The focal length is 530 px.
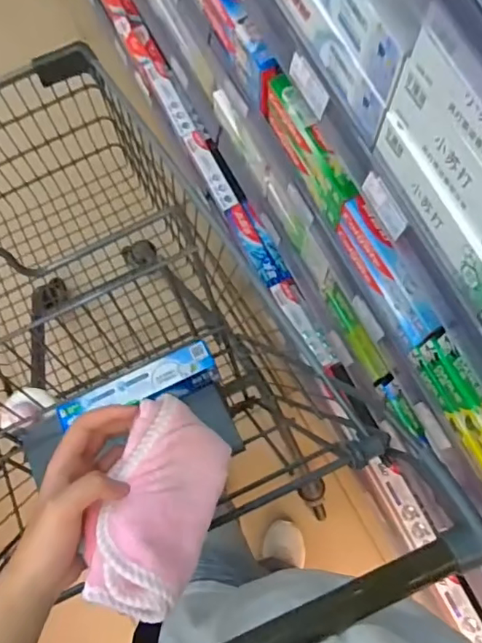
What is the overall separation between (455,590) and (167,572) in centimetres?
89.1

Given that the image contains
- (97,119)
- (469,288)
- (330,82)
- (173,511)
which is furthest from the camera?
(97,119)

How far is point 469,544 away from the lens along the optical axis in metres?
0.363

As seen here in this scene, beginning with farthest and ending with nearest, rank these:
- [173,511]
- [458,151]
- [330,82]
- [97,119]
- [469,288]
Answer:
[97,119]
[330,82]
[469,288]
[458,151]
[173,511]

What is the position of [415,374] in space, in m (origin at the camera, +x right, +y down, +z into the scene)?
(0.245, 0.079, 0.756)

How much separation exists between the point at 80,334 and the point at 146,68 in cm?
74.3

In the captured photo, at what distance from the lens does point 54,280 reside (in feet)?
3.269

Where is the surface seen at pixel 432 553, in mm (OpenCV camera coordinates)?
(138, 168, 366)

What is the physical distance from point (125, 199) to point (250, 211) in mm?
295

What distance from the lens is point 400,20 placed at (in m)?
0.480

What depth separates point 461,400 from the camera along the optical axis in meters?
0.674

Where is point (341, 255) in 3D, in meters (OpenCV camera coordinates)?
(0.150, -0.092, 0.828)

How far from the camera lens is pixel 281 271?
1208 millimetres

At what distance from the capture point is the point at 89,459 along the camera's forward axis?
395mm

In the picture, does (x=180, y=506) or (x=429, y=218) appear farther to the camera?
(x=429, y=218)

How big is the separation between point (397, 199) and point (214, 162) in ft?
2.524

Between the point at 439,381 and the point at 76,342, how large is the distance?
2.057ft

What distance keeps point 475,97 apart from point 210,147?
2.973 ft

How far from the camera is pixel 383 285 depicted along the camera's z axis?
0.751 metres

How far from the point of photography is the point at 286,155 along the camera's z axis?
2.893 ft

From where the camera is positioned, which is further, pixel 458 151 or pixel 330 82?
pixel 330 82

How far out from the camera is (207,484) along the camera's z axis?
38.5cm
